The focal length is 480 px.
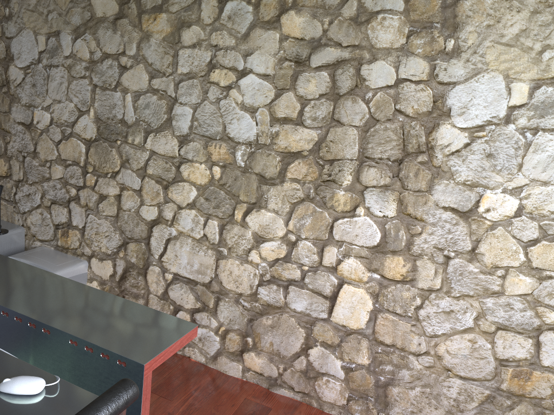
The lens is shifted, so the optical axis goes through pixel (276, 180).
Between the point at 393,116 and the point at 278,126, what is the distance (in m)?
0.53

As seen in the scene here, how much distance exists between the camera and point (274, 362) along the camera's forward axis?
241 cm

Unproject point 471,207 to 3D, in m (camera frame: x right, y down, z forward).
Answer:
(0.79, 0.11, 1.93)

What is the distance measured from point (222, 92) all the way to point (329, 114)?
0.55m

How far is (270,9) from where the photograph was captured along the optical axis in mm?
2157

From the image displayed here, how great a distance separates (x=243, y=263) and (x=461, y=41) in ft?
4.63

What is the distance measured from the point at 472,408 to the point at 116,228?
2.00m

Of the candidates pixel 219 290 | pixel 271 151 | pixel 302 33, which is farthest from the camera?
pixel 219 290

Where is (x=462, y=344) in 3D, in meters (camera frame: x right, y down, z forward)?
(0.78, 0.69, 2.02)

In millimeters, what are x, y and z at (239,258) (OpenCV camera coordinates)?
(-189, 392, 2410)

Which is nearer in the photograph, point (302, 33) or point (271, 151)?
point (302, 33)

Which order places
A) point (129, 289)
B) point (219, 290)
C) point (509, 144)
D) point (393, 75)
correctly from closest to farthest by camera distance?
point (509, 144) < point (393, 75) < point (219, 290) < point (129, 289)

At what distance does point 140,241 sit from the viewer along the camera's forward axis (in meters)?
2.67

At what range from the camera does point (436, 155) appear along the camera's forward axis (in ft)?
6.42

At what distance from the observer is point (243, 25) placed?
2223 mm

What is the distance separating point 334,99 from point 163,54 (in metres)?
0.93

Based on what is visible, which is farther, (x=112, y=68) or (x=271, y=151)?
(x=112, y=68)

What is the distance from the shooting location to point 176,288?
2.60 meters

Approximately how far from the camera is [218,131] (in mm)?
2366

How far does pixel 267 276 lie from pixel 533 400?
1238mm

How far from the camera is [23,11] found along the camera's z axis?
2.77 m

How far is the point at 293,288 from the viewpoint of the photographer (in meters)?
2.31

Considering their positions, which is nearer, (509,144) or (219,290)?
(509,144)
